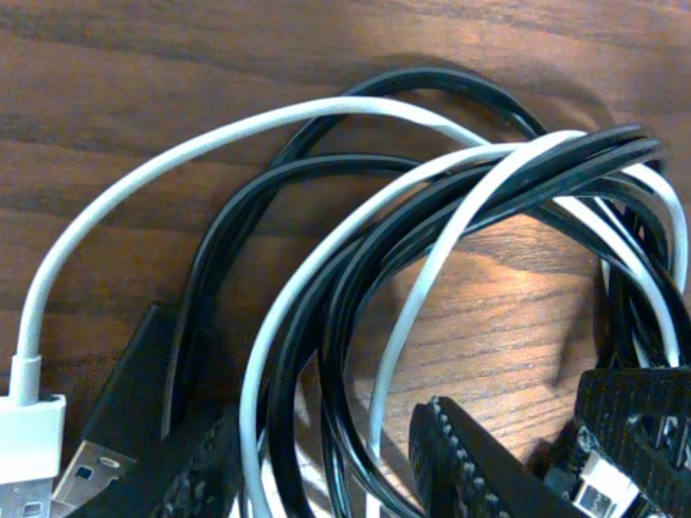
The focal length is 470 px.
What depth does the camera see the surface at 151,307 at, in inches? I'd estimate 4 in.
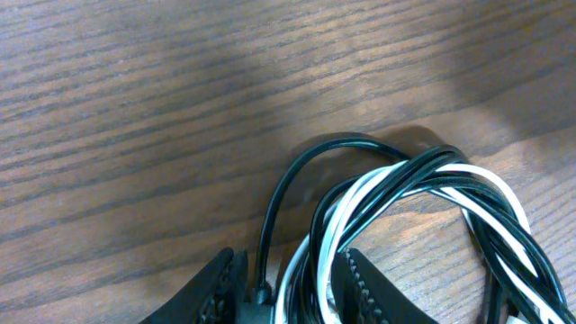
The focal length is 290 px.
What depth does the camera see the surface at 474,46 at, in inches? I'd estimate 6 in.
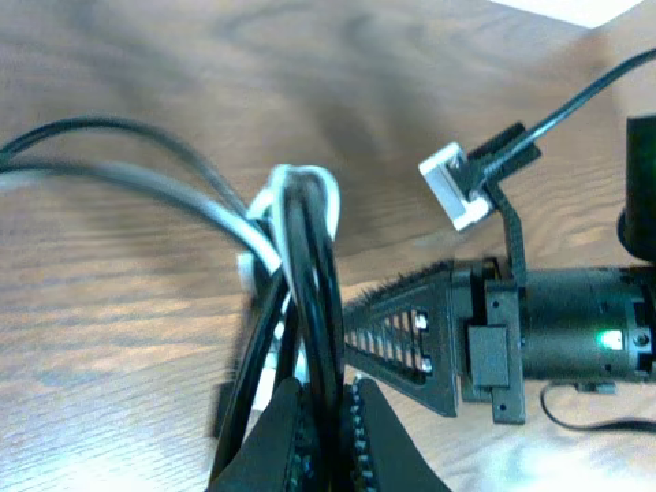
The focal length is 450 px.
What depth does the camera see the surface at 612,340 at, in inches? I'd estimate 8 in.
